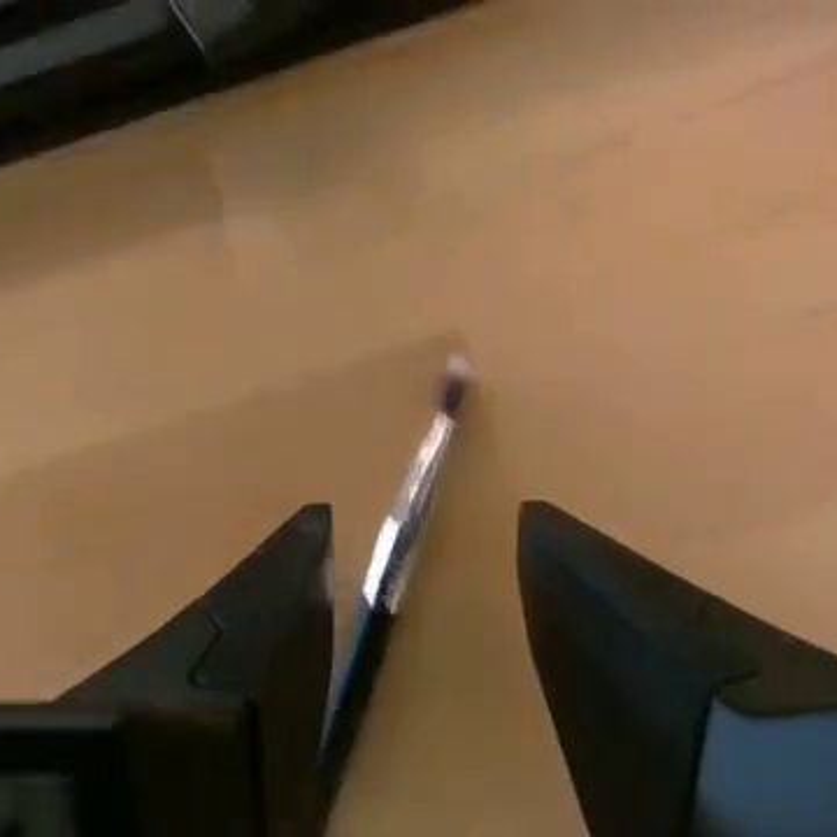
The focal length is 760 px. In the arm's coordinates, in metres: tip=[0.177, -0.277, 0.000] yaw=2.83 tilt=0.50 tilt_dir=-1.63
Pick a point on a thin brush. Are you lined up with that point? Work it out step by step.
Thin brush: pixel (408, 517)
Spot straight below the gripper: (445, 539)
Gap right in the image ≈ -0.007 m
Gap up in the image ≈ 0.004 m
Image right, in the arm's axes = (cos(yaw), sin(yaw)) = (cos(2.83), sin(2.83)) = (-0.952, 0.307)
Image up, in the arm's axes = (-sin(yaw), cos(yaw)) = (-0.307, -0.952)
Move = gap right × image right + gap up × image up = -0.007 × (-0.952, 0.307) + 0.004 × (-0.307, -0.952) = (0.005, -0.006) m
Target = tip + move = (0.177, -0.277) + (0.005, -0.006) = (0.182, -0.283) m
Length of the move = √(0.005² + (-0.006)²) = 0.008 m
Lined up (within 0.02 m)? 0.008 < 0.02, so yes
